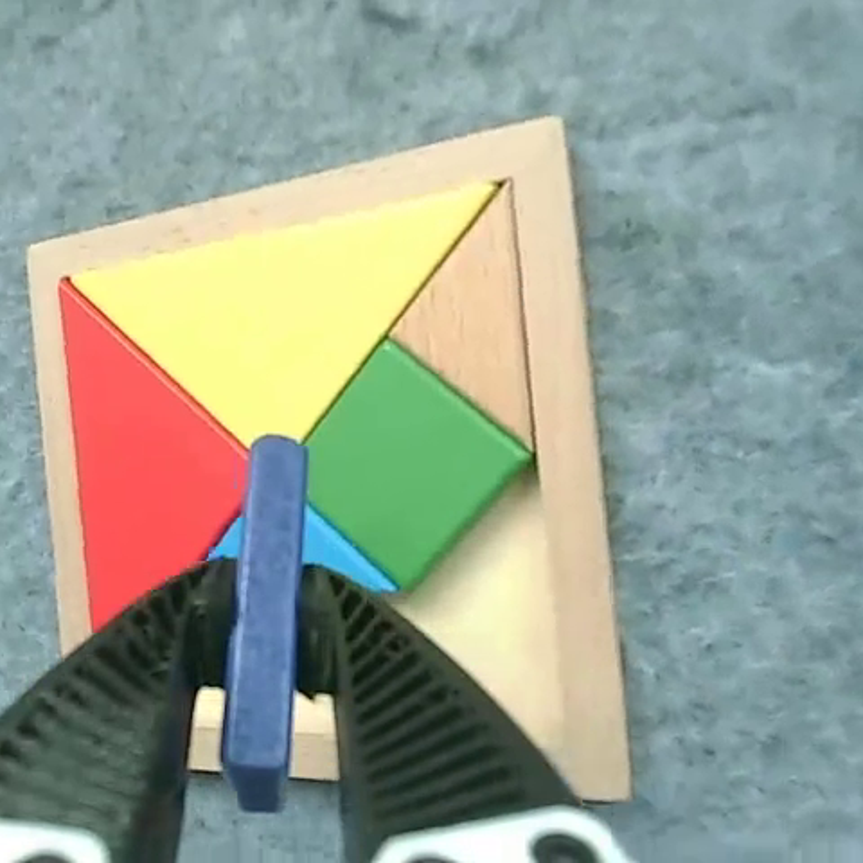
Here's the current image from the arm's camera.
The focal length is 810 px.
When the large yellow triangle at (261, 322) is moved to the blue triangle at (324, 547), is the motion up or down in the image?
down
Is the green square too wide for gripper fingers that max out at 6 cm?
nope
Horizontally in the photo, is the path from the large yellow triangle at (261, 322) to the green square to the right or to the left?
right
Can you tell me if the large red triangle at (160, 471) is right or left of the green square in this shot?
left
